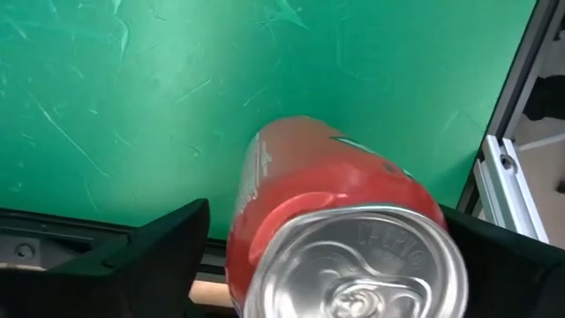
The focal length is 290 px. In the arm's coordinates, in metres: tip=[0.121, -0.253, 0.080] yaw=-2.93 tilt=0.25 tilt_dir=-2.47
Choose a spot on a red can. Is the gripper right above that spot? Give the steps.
Red can: at (327, 194)
Going straight down, the gripper lands at: (311, 212)
Error right in the image ≈ -0.011 m, ignoring height (the point only appears right of the landing spot because of the viewpoint)
Error up in the image ≈ 0.024 m
Image right, in the arm's axes = (cos(yaw), sin(yaw)) = (cos(-2.93), sin(-2.93)) = (-0.978, -0.210)
Image up, in the arm's axes = (-sin(yaw), cos(yaw)) = (0.210, -0.978)
Move = error right × image right + error up × image up = -0.011 × (-0.978, -0.210) + 0.024 × (0.210, -0.978) = (0.016, -0.021) m
Goal = tip + move = (0.121, -0.253) + (0.016, -0.021) = (0.137, -0.274) m
Distance to move = √(0.016² + (-0.021)²) = 0.026 m
Lined up (within 0.02 m)? 0.026 ≥ 0.02, so no
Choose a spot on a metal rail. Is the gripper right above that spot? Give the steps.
Metal rail: at (499, 177)
Going straight down, the gripper lands at: (311, 212)
Error right in the image ≈ 0.128 m
Error up in the image ≈ -0.004 m
Image right, in the arm's axes = (cos(yaw), sin(yaw)) = (cos(-2.93), sin(-2.93)) = (-0.978, -0.210)
Image up, in the arm's axes = (-sin(yaw), cos(yaw)) = (0.210, -0.978)
Move = error right × image right + error up × image up = 0.128 × (-0.978, -0.210) + (-0.004) × (0.210, -0.978) = (-0.126, -0.023) m
Goal = tip + move = (0.121, -0.253) + (-0.126, -0.023) = (-0.005, -0.276) m
Distance to move = √((-0.126)² + (-0.023)²) = 0.128 m
Lined up (within 0.02 m)? 0.128 ≥ 0.02, so no
